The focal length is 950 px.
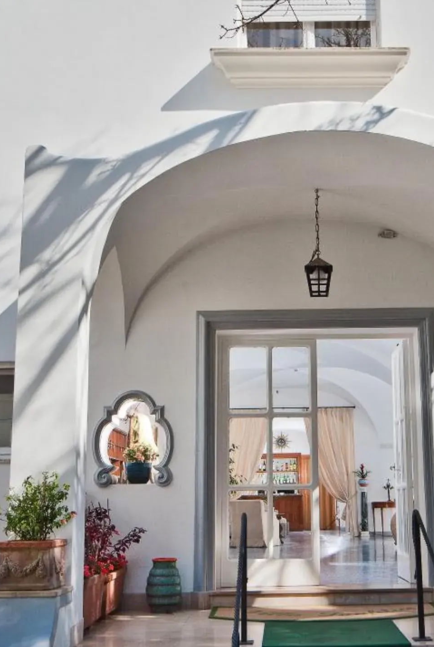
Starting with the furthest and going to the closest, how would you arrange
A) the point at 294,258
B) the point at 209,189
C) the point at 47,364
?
the point at 294,258
the point at 209,189
the point at 47,364

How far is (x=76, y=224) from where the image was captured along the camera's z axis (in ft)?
20.9

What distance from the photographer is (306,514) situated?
1133cm

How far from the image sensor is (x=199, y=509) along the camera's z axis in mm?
8139

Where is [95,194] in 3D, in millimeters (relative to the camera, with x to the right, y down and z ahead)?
(-806, -862, 6427)

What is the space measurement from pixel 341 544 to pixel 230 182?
8795mm

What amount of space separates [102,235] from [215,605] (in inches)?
134

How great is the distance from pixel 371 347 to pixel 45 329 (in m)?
10.3

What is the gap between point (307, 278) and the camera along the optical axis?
27.1 ft

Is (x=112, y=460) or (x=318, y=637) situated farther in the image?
(x=112, y=460)

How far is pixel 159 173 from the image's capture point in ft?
21.6

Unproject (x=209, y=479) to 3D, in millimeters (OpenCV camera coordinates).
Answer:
(-57, 1352, 8310)

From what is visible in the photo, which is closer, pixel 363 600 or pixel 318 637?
pixel 318 637

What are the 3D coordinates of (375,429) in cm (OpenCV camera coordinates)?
(322, 216, 1912)

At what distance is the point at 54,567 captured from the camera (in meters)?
5.78

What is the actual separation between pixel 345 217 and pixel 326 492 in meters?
12.0

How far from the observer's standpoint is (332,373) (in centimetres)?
1870

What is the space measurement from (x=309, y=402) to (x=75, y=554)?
325cm

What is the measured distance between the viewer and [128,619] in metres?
7.44

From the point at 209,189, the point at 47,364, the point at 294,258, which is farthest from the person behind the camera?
the point at 294,258

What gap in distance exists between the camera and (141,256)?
8030 millimetres

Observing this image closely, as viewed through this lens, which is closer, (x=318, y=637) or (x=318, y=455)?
(x=318, y=637)

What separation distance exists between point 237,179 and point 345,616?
3.40 m
